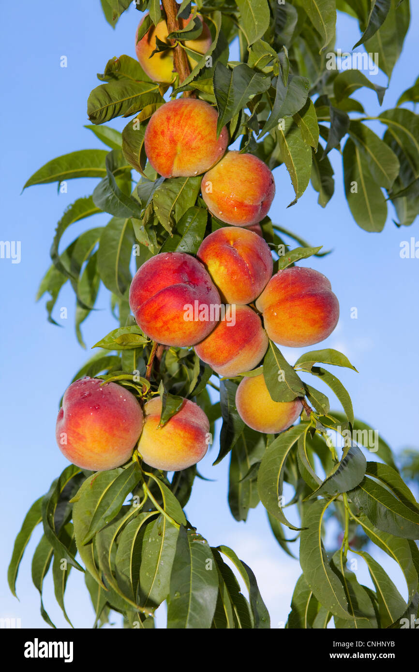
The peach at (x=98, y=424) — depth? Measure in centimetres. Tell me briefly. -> The peach at (x=98, y=424) lies at roughly 65.8cm from the camera.
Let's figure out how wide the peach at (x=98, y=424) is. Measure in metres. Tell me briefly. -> In reality, the peach at (x=98, y=424) is 0.073m wide.
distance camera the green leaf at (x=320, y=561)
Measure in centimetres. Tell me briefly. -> Along the camera's viewing axis, the green leaf at (x=320, y=561) is 68.6cm out.
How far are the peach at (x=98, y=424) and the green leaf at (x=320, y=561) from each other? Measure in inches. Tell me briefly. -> As the crow flies, the peach at (x=98, y=424) to the green leaf at (x=320, y=561) is 8.5in.
